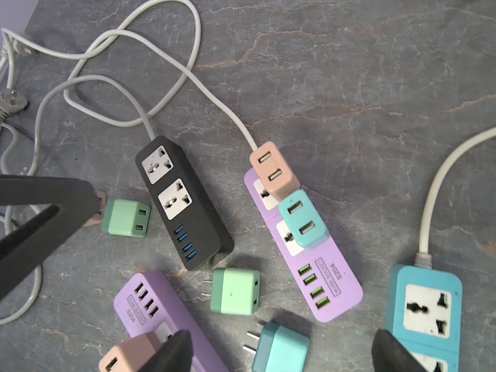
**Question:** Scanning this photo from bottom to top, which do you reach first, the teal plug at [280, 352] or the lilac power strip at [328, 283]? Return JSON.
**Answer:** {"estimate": "the teal plug"}

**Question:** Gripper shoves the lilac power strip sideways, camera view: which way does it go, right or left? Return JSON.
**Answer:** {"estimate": "right"}

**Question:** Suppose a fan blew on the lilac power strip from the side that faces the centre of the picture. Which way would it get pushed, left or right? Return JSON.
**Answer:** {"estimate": "right"}

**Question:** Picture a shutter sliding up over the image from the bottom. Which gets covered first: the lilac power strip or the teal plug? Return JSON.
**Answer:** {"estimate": "the teal plug"}

